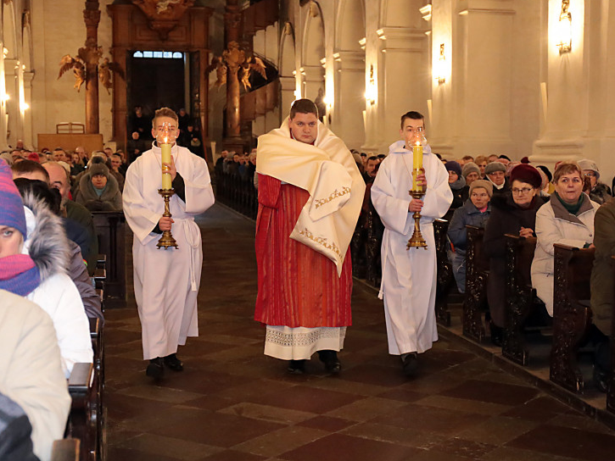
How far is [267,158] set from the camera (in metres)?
5.99

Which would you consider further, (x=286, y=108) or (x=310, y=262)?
(x=286, y=108)

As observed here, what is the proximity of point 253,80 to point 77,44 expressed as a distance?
232 inches

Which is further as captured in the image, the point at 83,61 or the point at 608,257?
the point at 83,61

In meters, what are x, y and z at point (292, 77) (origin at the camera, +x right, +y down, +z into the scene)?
(-0.48, -4.77, 28.45)

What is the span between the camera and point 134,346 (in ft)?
23.3

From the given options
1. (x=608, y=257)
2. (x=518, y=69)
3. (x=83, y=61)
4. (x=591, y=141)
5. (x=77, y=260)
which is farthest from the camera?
(x=83, y=61)

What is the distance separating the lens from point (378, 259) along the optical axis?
9800 mm

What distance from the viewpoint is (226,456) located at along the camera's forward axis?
4.50m

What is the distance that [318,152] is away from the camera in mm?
5952

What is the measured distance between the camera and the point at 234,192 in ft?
70.0

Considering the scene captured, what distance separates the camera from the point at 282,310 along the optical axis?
601 centimetres

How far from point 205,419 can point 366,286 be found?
4904 mm

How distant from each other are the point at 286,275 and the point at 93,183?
158 inches

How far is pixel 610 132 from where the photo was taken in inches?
365

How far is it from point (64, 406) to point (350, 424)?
2901 mm

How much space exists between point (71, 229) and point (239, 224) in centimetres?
1188

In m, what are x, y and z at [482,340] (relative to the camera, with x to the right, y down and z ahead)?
(1.32, 0.83, 6.88)

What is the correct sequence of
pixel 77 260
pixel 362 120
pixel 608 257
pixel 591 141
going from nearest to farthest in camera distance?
pixel 77 260
pixel 608 257
pixel 591 141
pixel 362 120

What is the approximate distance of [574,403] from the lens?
5.27 metres

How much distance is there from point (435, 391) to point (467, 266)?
5.43ft

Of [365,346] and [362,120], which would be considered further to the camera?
[362,120]

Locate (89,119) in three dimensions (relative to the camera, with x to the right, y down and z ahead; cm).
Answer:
(-672, -341, 2816)
